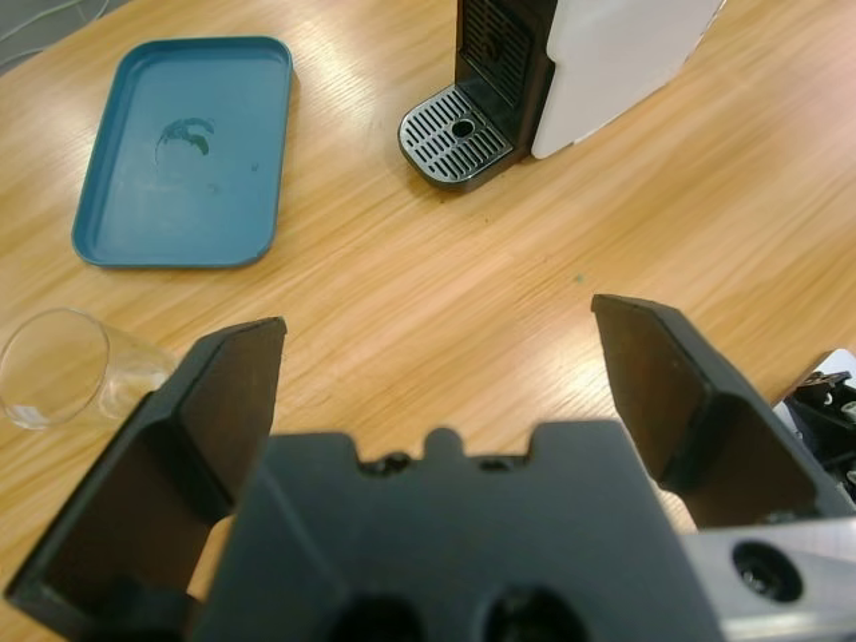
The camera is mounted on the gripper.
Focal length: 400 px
(1) Do you know how wide the blue tray at 185,163 is in inches? Format: JSON
Solution: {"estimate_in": 6.8}
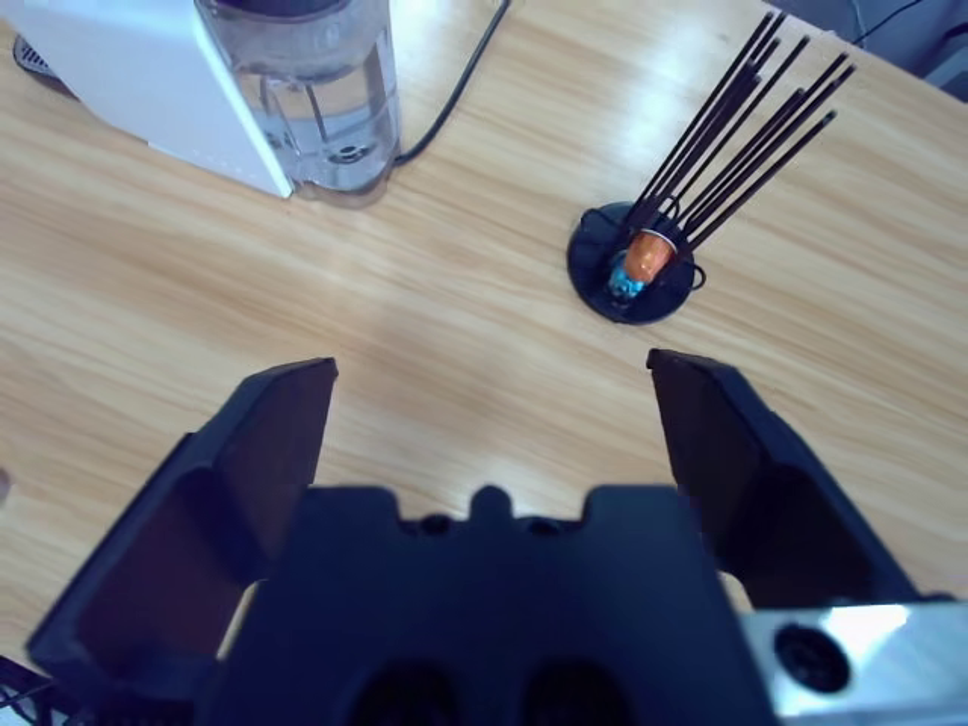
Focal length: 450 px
(2) Do you know how wide the orange capsule at 651,250 is in inches? Format: JSON
Solution: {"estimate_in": 1.0}
